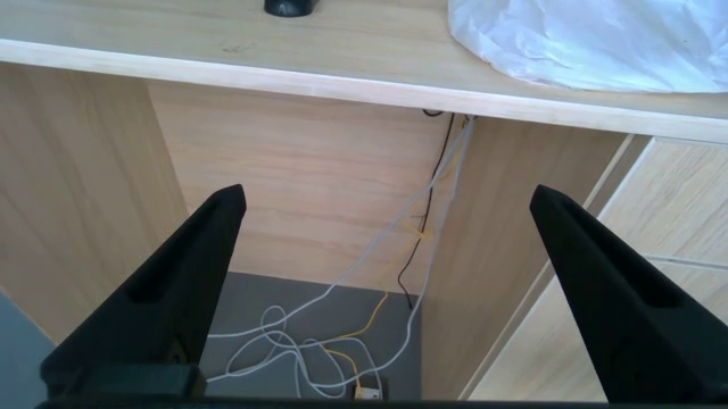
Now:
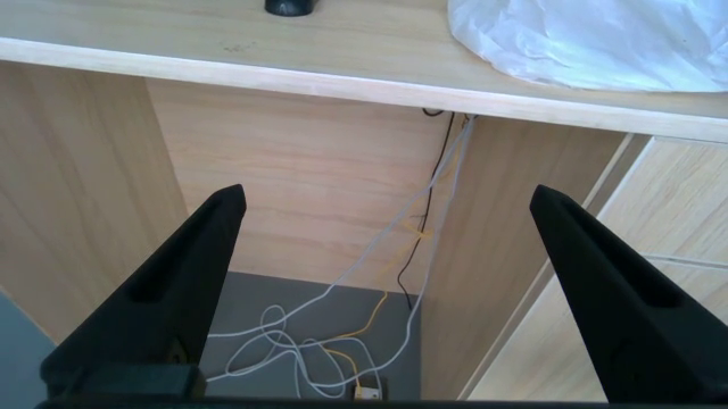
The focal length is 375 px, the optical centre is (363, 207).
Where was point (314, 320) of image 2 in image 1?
[314, 321]
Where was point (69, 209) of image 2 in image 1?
[70, 210]
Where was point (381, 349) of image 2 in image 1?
[382, 349]
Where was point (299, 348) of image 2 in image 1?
[300, 348]
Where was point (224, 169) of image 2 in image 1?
[225, 170]
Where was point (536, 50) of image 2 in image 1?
[536, 51]
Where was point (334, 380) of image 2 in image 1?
[335, 380]
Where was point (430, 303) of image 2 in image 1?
[431, 304]
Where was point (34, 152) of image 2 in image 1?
[34, 153]
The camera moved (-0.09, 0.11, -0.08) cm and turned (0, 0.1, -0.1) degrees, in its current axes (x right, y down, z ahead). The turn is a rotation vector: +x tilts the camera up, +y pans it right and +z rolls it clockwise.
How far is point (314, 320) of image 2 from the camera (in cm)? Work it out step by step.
In image 1: (314, 321)
Lens distortion: small
Corrected for the turn = (314, 321) rotated by (0, -0.1, 0.1) degrees = (313, 321)
Disparity in x = 313 - 314 = -1 px, too small to triangulate
Depth ≈ 115.3 cm
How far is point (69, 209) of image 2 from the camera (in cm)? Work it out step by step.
In image 1: (70, 210)
Lens distortion: small
Corrected for the turn = (70, 210) rotated by (0, -0.1, 0.1) degrees = (69, 209)
Disparity in x = 69 - 69 = 0 px, too small to triangulate
Depth ≈ 68.0 cm
